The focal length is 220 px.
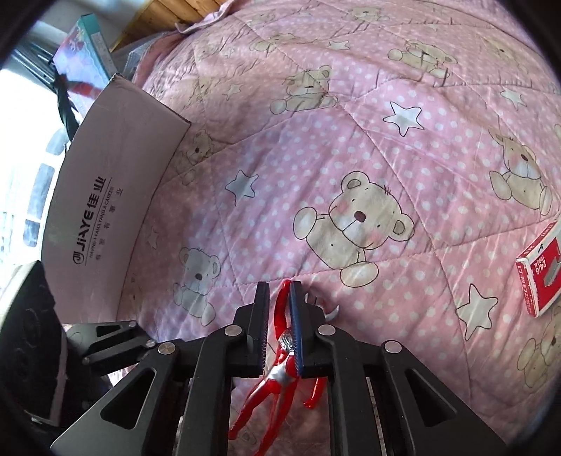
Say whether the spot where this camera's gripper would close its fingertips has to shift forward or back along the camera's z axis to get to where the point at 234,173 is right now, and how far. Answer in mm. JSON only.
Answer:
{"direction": "forward", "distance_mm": 40}

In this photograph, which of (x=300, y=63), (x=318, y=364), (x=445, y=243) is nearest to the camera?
(x=318, y=364)

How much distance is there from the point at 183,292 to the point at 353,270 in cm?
13.9

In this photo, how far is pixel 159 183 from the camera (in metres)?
0.229

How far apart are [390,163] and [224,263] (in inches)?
5.15

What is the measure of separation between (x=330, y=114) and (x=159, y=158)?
0.194 metres

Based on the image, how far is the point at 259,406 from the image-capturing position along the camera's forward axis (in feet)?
0.379

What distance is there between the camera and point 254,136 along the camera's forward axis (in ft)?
0.553

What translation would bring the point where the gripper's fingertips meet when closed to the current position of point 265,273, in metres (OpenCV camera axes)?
(-0.009, -0.011, 0.007)

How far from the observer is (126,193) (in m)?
0.199

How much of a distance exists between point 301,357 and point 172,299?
0.494ft

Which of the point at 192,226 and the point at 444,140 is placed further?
the point at 192,226

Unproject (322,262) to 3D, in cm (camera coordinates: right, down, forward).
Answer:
(2.6, 1.7, 12.1)

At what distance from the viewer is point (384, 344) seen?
6.5cm

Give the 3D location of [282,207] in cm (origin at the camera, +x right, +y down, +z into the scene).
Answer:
(0.3, -1.7, 14.1)

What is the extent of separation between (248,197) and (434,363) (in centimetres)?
16.3

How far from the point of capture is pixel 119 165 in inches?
7.03

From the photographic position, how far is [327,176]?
131 millimetres

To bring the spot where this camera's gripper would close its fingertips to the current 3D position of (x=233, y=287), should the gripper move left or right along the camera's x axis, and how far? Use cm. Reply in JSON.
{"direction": "left", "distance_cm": 3.2}

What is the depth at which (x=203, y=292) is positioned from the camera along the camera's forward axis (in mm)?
159

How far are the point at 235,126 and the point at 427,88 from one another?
0.171m

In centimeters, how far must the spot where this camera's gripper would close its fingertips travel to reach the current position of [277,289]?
0.2

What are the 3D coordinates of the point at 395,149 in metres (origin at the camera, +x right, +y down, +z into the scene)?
(0.073, -0.051, 0.112)

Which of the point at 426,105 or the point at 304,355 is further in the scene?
the point at 426,105

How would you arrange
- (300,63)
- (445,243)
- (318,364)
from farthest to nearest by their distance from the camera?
1. (300,63)
2. (445,243)
3. (318,364)

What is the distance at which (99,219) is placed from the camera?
0.592 ft

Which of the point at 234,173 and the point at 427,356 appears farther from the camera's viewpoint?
the point at 234,173
